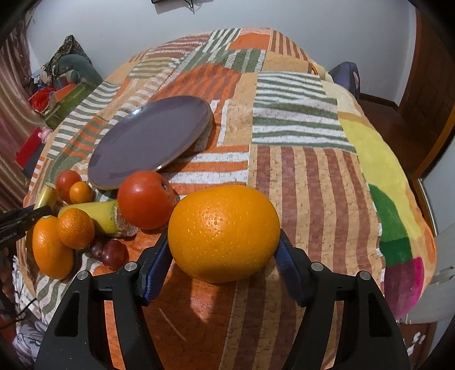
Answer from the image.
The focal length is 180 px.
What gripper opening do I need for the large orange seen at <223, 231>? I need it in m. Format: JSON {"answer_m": 0.06}
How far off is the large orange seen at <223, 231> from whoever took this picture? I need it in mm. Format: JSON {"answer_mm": 77}
